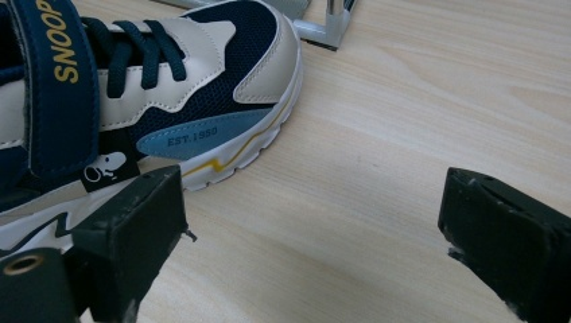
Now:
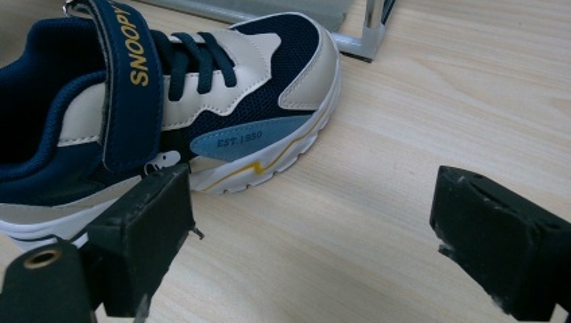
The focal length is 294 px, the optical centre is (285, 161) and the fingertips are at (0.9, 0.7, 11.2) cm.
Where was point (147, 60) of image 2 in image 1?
[76, 53]
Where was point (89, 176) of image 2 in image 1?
[18, 184]
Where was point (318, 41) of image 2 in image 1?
[276, 29]
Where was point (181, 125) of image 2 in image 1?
[124, 124]
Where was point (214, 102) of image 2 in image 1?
[162, 98]
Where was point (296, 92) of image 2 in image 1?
[253, 84]
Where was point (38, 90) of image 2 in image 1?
out of view
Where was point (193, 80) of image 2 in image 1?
[136, 74]
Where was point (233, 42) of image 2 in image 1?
[184, 31]
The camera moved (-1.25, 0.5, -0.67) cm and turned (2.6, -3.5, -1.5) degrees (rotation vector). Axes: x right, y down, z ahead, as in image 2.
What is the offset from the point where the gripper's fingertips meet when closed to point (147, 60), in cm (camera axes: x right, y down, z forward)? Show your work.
In image 1: (76, 53)
Lens distortion: small
Without the rotation = (76, 53) rotated by (-2.6, 3.5, 1.5) degrees = (107, 67)
Parallax in x = 107 − 147 = -40 px
Pixels from centre = 107 − 285 = -178 px
Depth = (focal length × move right − pixels from centre × move ahead) ÷ parallax = (294 × (-1.25) − (-178) × (-0.67)) ÷ (-40) = (-367.5 − 119.26) ÷ (-40) = -486.76 ÷ (-40) = 12.2 cm
Right of the camera = (x − centre x) × depth ÷ focal length = (147 − 285) × 12.2 ÷ 294 = -5.7 cm
Down from the camera = (y − centre y) × depth ÷ focal length = (60 − 161) × 12.2 ÷ 294 = -4.2 cm
From the fingertips = (right, down, depth) − fingertips = (-5.7, -4.2, 12.2) − (0.9, 0.7, 11.2) = (-6.6, -4.9, 1.0) cm
Would the fingertips close on that exact spot? no
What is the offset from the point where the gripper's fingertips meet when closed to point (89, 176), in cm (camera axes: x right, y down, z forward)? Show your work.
In image 1: (18, 184)
Lens distortion: small
Without the rotation = (18, 184) rotated by (-2.6, 3.5, 1.5) degrees = (47, 190)
Parallax in x = 47 − 89 = -42 px
Pixels from centre = 47 − 285 = -238 px
Depth = (focal length × move right − pixels from centre × move ahead) ÷ parallax = (294 × (-1.25) − (-238) × (-0.67)) ÷ (-42) = (-367.5 − 159.46) ÷ (-42) = -526.96 ÷ (-42) = 12.5 cm
Right of the camera = (x − centre x) × depth ÷ focal length = (89 − 285) × 12.5 ÷ 294 = -8.3 cm
Down from the camera = (y − centre y) × depth ÷ focal length = (176 − 161) × 12.5 ÷ 294 = 0.6 cm
From the fingertips = (right, down, depth) − fingertips = (-8.3, 0.6, 12.5) − (0.9, 0.7, 11.2) = (-9.2, -0.1, 1.3) cm
Would the fingertips close on that exact spot? no
